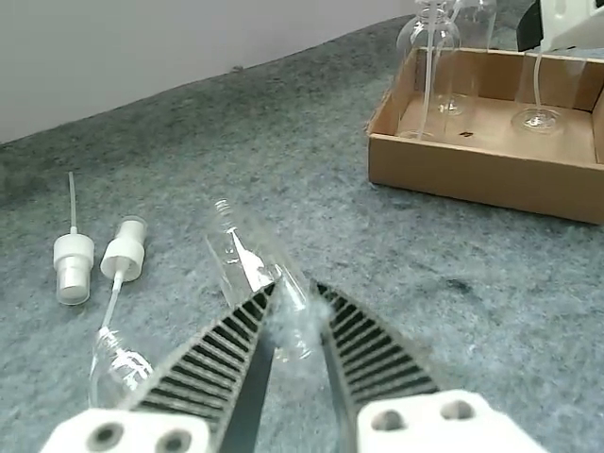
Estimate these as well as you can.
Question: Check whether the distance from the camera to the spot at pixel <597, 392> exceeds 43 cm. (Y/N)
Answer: N.

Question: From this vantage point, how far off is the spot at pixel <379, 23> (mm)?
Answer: 520 mm.

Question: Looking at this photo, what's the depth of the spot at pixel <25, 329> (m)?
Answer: 0.244 m.

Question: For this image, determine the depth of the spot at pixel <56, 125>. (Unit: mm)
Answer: 409 mm.

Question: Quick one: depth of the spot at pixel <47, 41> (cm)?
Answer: 36.7 cm.

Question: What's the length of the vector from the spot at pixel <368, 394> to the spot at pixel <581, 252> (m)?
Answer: 0.224 m.

